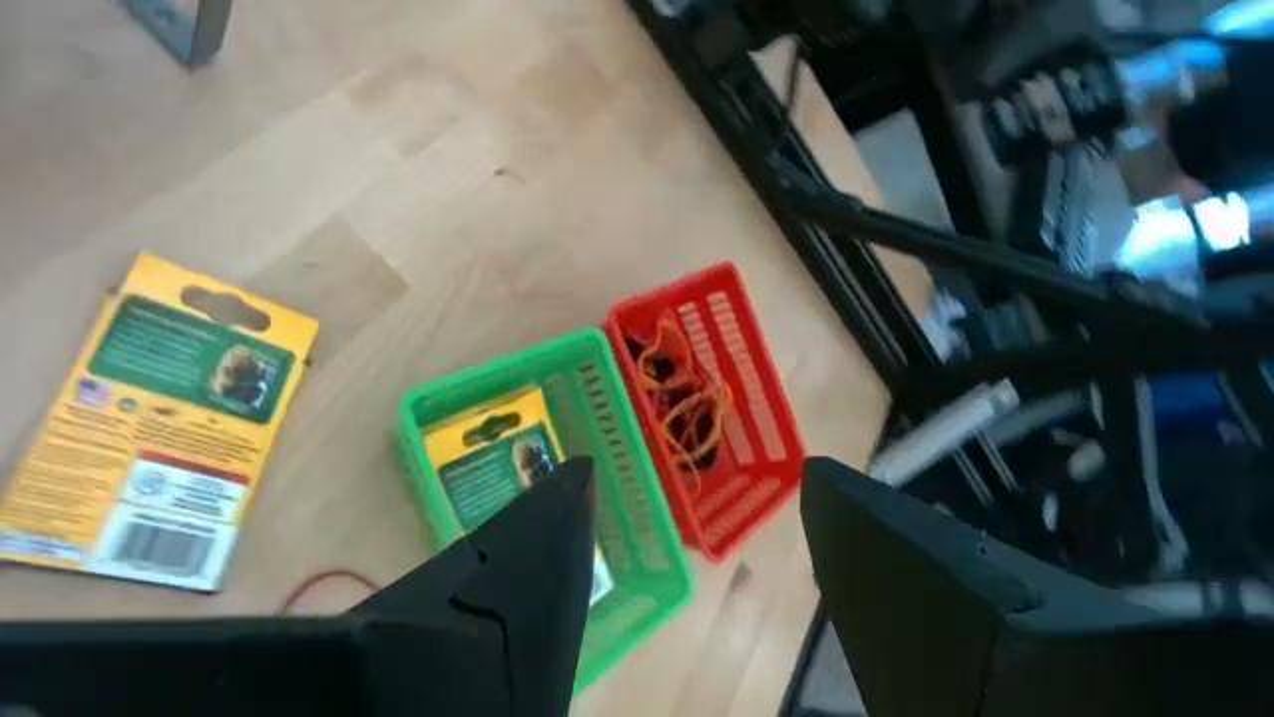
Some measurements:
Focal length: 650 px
**Question:** Is the green basket nearer the camera than the green label near 170,351, or is it the reverse?
**Answer:** the green label

